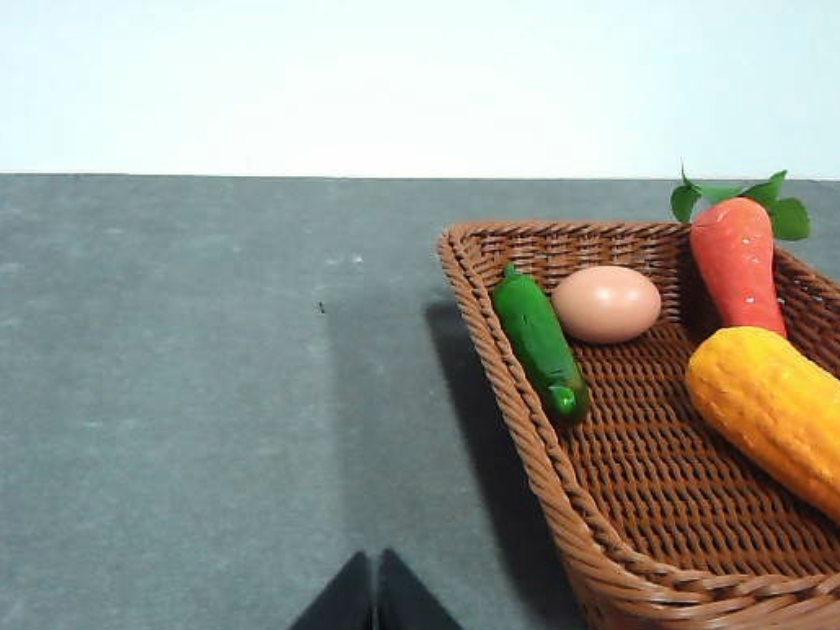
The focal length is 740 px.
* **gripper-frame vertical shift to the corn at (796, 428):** Down by 5 cm.
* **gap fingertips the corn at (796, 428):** 24 cm.
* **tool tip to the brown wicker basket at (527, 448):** 14 cm.
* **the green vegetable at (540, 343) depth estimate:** 36 cm.
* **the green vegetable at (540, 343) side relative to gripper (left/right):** Right.
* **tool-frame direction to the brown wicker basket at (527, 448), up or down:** Down.
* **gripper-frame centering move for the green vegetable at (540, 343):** Right by 8 cm, then down by 3 cm.
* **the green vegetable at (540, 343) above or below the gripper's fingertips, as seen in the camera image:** Above.
